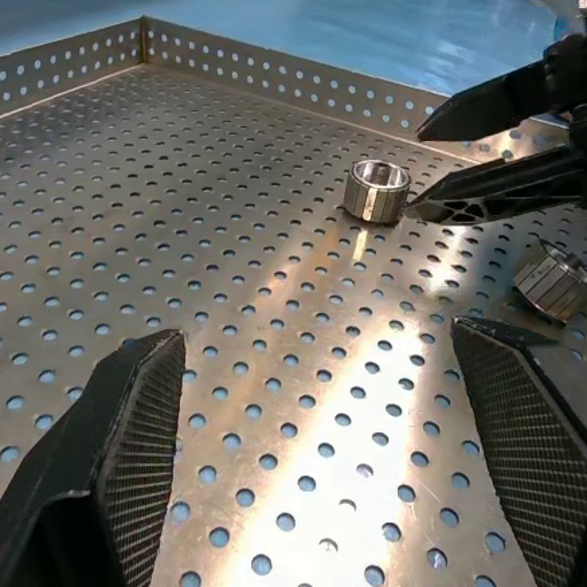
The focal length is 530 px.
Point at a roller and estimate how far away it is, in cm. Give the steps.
Location: (376, 191)
Endpoints: (366, 222), (385, 162)
Span in pixels = sqrt((385 - 366)^2 + (222 - 162)^2) = 63 px
Physical span: about 3.6 cm
Distance = focal length * physical span / span in pixels = 530 * 3.6 / 63 = 30.3 cm
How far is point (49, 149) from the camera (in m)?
0.330
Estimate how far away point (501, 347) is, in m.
0.085
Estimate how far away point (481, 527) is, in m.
0.169
